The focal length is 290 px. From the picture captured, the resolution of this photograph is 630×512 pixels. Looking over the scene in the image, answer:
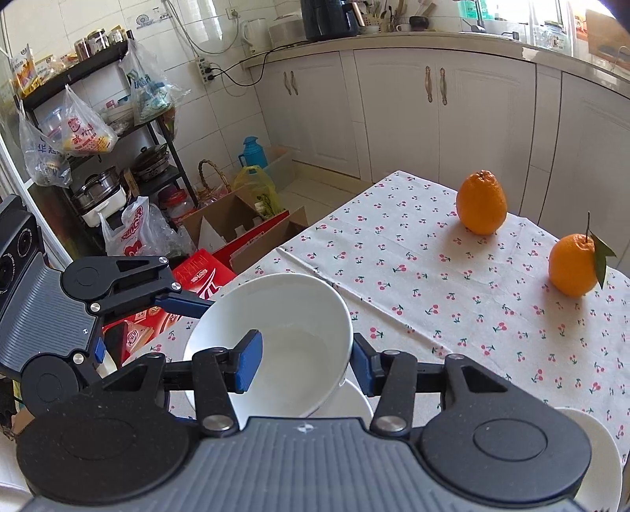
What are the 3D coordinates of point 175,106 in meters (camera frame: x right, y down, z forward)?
(-0.588, -0.739, 1.075)

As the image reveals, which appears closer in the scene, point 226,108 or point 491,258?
point 491,258

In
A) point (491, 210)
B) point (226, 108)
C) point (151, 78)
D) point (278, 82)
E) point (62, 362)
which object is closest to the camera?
point (62, 362)

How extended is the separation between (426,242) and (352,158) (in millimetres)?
1170

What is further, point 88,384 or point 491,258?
point 491,258

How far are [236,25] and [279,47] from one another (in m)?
0.412

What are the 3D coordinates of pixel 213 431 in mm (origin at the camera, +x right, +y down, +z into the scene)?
(-19, 33, 52)

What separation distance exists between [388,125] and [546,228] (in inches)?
30.80

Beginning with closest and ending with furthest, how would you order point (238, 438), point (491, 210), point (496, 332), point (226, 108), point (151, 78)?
point (238, 438)
point (496, 332)
point (491, 210)
point (151, 78)
point (226, 108)

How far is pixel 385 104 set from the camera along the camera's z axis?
1064mm

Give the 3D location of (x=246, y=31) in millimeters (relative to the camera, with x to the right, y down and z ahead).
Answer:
(-351, -1422, 1287)

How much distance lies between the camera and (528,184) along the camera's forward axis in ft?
2.568

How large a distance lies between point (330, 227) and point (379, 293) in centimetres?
15.6

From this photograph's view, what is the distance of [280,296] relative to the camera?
0.184m

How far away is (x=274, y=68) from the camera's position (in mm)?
1380

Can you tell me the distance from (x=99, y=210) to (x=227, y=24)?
1.338 m

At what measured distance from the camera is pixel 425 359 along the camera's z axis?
0.278m

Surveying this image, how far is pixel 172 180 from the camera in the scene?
130.7 centimetres

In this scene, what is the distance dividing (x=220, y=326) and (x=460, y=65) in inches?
41.92

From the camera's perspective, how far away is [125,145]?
4.275ft

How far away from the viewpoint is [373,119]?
1165 millimetres

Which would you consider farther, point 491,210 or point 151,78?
point 151,78

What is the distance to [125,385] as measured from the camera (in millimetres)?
73
